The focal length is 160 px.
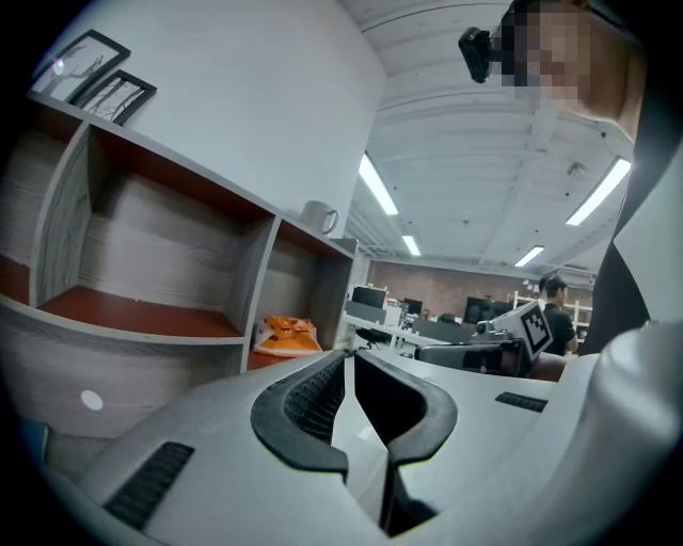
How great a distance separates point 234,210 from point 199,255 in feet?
0.370

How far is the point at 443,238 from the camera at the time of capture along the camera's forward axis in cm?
343.7

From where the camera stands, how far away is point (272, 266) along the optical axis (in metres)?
0.390

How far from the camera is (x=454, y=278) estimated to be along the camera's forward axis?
3928 millimetres

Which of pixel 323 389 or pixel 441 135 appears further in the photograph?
pixel 441 135

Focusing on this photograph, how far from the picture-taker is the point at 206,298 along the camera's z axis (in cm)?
26.6

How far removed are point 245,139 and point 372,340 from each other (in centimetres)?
300.2

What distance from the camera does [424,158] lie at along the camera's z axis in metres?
1.605

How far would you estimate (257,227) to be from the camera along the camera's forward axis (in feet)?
0.892

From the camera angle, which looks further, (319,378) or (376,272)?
(376,272)

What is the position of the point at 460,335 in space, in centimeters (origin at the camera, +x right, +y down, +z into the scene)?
(146.7, 79.9, 172.9)

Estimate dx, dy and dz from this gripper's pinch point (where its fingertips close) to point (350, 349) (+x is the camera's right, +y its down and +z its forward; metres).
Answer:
(0.097, 1.422, 2.825)

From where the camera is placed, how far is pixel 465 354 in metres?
0.149

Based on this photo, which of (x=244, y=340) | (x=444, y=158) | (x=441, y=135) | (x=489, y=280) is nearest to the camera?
(x=244, y=340)

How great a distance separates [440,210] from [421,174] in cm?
95.0

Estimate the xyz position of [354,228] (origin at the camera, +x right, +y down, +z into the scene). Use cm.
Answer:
(24.5, -111.2, 398.0)

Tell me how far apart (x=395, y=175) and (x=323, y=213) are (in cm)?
222.5

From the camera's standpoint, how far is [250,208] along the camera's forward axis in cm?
23.3

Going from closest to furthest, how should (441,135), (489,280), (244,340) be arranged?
(244,340), (441,135), (489,280)

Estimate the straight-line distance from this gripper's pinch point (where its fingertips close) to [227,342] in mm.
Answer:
209

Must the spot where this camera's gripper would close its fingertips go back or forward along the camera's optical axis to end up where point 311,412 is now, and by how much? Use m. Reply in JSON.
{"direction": "back", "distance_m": 0.044}

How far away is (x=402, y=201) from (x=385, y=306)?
1.829 meters

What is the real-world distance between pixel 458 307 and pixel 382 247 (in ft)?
8.637

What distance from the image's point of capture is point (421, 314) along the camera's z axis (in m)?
4.150

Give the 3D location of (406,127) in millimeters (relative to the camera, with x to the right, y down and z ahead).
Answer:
(632, -1513, 1282)

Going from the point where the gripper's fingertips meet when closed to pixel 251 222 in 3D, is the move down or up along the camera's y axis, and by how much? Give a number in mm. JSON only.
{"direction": "up", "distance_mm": 156}
